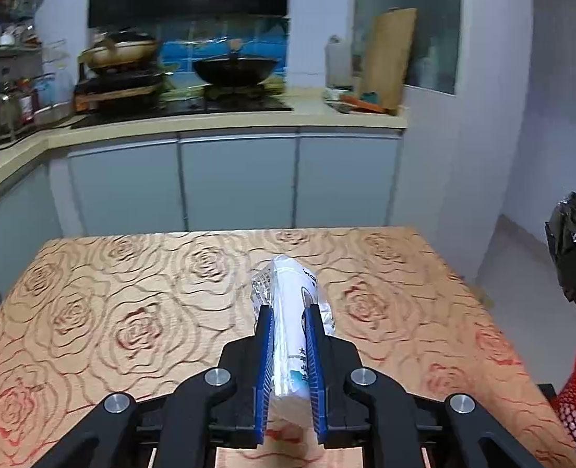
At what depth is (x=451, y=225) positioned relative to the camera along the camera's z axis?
3.109ft

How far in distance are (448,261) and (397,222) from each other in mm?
243

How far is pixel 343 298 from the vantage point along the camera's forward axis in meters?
0.376

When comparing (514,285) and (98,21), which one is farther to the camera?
(514,285)

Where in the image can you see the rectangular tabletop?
(87, 324)

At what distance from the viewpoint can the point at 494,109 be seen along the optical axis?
2.522 feet

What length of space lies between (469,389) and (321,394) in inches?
10.85

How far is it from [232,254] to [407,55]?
90.5cm

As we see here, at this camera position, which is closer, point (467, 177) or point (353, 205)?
point (467, 177)

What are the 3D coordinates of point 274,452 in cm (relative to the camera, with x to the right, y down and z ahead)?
(-1.0, 17.1, 20.9)

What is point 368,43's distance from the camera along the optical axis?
1111 millimetres

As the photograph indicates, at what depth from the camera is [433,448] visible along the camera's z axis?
0.199 ft

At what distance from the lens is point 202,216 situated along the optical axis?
1004mm

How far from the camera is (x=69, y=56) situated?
1.012 m

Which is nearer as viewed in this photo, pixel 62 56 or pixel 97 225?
pixel 97 225

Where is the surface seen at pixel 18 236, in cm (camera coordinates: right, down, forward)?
(-67.8, 0.3, 59.7)

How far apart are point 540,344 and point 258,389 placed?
1.602m

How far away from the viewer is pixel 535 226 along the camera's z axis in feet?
5.819
